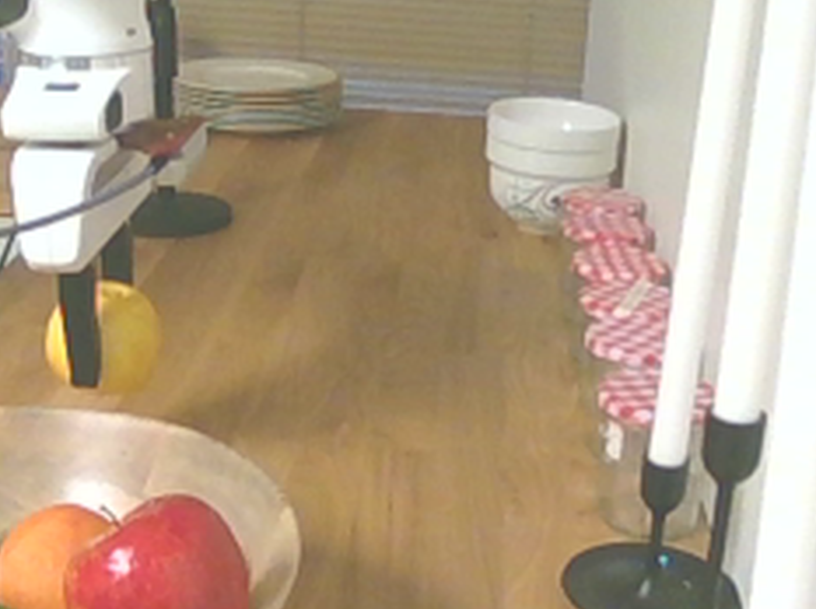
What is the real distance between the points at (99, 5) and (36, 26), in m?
0.042
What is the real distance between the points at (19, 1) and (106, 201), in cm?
13.8
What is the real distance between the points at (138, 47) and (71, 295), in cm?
16.7
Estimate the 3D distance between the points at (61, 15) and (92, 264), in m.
0.160
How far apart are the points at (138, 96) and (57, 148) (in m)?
0.072
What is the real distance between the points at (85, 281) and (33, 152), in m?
0.100
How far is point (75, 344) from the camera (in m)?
0.911
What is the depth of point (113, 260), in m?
0.972
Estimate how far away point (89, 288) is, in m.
0.890
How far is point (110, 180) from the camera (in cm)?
90.0
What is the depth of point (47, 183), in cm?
82.4
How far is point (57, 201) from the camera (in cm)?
82.4
